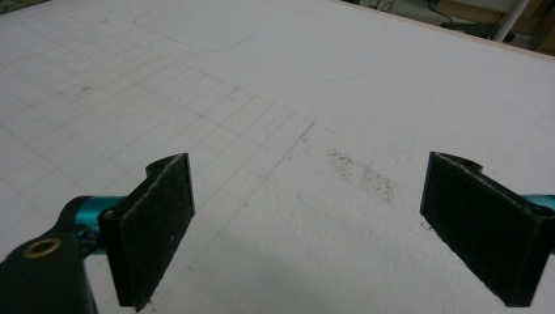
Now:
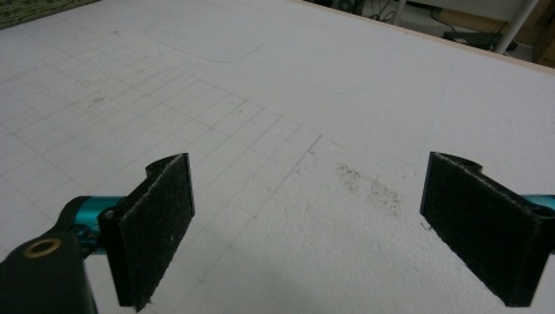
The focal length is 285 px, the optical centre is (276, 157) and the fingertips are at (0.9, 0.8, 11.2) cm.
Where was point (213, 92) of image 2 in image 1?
[204, 81]
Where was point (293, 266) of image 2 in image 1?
[284, 252]
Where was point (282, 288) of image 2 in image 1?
[272, 274]
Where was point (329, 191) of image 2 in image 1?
[321, 178]
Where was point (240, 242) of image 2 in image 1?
[230, 229]
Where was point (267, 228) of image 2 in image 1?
[258, 215]
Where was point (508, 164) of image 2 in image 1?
[503, 150]
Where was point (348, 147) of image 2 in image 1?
[341, 134]
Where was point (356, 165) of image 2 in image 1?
[349, 152]
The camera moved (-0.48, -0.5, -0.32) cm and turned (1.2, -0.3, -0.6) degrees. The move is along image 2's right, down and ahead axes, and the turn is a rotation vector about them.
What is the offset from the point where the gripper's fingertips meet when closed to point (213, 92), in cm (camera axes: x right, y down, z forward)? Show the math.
Match in image 1: (204, 81)
Lens distortion: small
Corrected for the turn = (204, 81) rotated by (-1.2, 0.3, 0.6) degrees = (207, 87)
Parallax in x = 207 - 213 = -6 px, too small to triangulate
Depth by eye: about 26.6 cm
Right of the camera = (x - centre x) * depth / focal length = (213 - 276) * 26.6 / 285 = -5.9 cm
Down from the camera = (y - centre y) * depth / focal length = (92 - 157) * 26.6 / 285 = -6.1 cm
Offset = (right, down, depth) - fingertips = (-5.9, -6.1, 26.6) - (0.9, 0.8, 11.2) = (-6.8, -6.9, 15.4) cm
Is that point where the fingertips would close? no
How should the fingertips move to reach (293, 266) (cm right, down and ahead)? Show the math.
Match in image 1: (284, 252)
Lens distortion: small
Corrected for the turn = (284, 252) rotated by (-1.2, 0.3, 0.6) degrees = (285, 259)
Parallax in x = 285 - 293 = -8 px, too small to triangulate
Depth by eye: about 15.7 cm
Right of the camera = (x - centre x) * depth / focal length = (293 - 276) * 15.7 / 285 = 0.9 cm
Down from the camera = (y - centre y) * depth / focal length = (266 - 157) * 15.7 / 285 = 6.0 cm
Offset = (right, down, depth) - fingertips = (0.9, 6.0, 15.7) - (0.9, 0.8, 11.2) = (0.0, 5.2, 4.5) cm
Is that point where the fingertips would close? no
